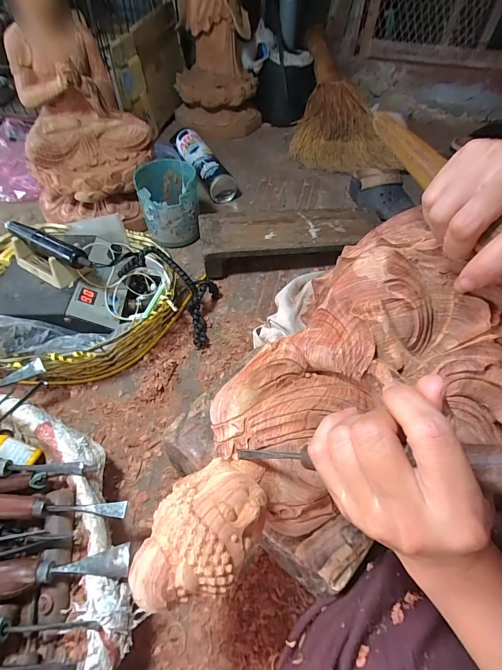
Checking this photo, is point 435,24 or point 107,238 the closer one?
point 107,238

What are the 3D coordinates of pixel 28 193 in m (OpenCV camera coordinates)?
(-0.467, -0.299, 0.699)

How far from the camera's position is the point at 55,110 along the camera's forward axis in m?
0.556

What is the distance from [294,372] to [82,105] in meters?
0.579

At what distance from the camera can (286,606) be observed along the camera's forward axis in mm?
334

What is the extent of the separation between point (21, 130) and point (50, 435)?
0.808 meters

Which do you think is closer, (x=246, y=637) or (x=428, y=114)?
(x=246, y=637)

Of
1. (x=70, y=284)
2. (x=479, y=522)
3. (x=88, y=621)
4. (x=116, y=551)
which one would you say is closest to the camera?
(x=479, y=522)

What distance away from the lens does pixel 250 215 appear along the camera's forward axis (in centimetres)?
61.3

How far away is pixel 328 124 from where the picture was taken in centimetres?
84.7

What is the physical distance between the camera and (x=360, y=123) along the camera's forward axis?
868 mm

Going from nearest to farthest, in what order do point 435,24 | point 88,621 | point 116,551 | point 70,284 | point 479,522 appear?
point 479,522
point 88,621
point 116,551
point 70,284
point 435,24

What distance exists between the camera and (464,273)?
0.654 feet

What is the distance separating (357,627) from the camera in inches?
9.36

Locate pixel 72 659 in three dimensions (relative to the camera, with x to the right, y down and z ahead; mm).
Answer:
(-139, 251, 267)

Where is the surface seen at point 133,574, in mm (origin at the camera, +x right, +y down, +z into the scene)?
(-68, 139, 199)

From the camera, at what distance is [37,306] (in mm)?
433

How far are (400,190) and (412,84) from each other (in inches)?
23.14

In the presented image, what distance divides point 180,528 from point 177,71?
100.7 centimetres

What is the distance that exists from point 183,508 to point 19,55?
0.668 m

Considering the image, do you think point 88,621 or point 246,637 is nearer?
point 88,621

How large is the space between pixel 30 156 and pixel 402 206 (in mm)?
671

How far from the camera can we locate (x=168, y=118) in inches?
35.43
